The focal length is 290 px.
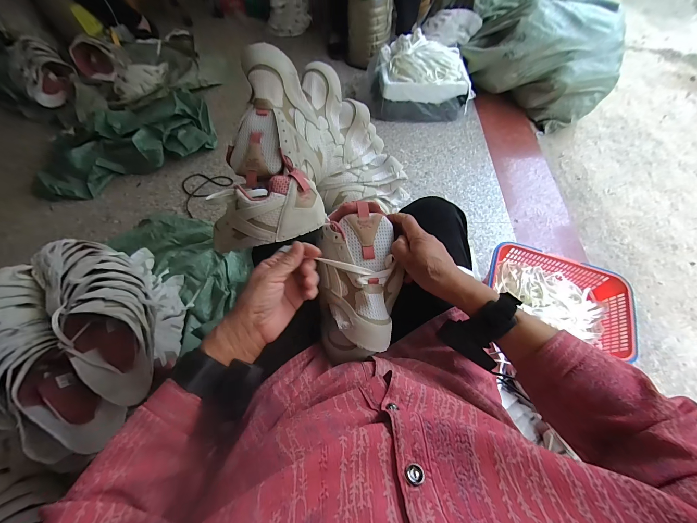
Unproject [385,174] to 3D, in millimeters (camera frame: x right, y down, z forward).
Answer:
(72, -170, 574)

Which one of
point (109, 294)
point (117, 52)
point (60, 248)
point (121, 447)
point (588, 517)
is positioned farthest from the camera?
point (117, 52)

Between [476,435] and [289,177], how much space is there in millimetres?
342

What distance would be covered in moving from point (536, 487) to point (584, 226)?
1.204 m

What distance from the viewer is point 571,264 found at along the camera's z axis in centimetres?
79.8

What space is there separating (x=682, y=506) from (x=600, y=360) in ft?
0.463

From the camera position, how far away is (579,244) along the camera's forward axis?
1.021 meters

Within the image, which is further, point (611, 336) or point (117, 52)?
point (117, 52)

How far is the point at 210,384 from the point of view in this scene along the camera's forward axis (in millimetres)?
289

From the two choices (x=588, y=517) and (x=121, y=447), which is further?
(x=121, y=447)

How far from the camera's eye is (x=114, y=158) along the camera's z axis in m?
1.110

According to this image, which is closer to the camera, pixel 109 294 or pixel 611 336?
pixel 109 294

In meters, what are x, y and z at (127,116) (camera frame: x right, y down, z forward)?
(-0.960, -0.630, 1.279)

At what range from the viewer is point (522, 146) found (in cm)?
130.8

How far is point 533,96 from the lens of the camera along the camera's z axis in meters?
1.334

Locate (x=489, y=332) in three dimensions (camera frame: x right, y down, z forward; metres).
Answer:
(0.164, 0.082, 0.342)

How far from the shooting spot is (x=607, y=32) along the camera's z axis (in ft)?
4.052

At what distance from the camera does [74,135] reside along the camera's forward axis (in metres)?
1.174

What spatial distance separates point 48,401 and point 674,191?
88.61 inches

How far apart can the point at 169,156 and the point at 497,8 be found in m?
1.641

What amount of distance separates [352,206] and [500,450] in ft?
1.083

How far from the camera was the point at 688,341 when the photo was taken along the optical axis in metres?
0.910

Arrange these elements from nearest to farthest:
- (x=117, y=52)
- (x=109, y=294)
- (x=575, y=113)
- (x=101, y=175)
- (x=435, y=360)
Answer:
(x=435, y=360)
(x=109, y=294)
(x=101, y=175)
(x=575, y=113)
(x=117, y=52)
